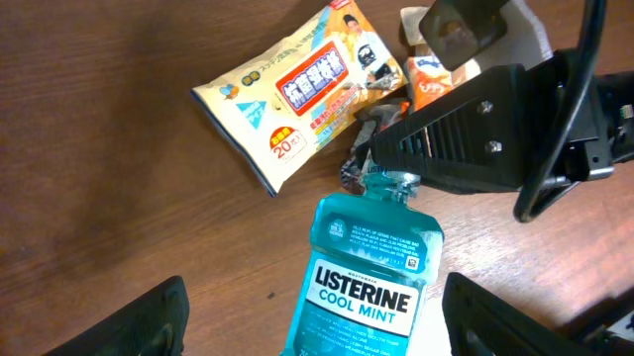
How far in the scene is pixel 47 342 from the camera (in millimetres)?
289

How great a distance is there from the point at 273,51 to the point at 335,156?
134 mm

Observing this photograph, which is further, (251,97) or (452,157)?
(251,97)

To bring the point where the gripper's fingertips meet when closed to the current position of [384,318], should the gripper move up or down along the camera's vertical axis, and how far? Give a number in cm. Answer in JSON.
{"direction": "down", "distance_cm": 2.9}

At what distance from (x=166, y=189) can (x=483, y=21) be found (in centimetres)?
30.6

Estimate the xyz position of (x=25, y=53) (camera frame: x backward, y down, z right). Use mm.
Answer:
(-306, -120, -281)

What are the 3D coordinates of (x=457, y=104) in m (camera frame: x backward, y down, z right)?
(-0.162, -0.038, 0.071)

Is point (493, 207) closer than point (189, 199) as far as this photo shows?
No

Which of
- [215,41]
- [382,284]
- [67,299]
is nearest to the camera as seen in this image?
[382,284]

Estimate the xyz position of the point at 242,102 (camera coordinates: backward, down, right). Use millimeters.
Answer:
(-324, -77, -76)

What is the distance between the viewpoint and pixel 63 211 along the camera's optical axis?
0.30 m

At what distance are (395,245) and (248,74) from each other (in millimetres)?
249

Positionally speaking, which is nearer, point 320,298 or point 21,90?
point 320,298

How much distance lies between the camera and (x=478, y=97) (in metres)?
0.16

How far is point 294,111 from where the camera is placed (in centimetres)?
34.0

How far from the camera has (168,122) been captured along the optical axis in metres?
0.34

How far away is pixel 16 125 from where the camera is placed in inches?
11.76

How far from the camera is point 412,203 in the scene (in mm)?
400

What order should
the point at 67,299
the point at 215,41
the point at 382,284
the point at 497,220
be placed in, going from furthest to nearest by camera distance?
the point at 497,220
the point at 215,41
the point at 67,299
the point at 382,284

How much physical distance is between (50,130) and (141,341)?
1.082 ft

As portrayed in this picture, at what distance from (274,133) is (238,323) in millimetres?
203

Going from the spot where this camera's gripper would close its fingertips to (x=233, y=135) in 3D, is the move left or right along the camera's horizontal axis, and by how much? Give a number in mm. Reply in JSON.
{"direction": "left", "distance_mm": 84}

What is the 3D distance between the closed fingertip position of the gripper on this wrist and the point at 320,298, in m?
0.06

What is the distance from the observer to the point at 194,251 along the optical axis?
329mm

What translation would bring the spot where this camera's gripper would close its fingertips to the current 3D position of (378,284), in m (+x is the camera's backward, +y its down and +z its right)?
(-0.050, 0.014, 0.029)

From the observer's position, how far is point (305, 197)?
0.37 metres

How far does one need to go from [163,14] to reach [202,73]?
7.5cm
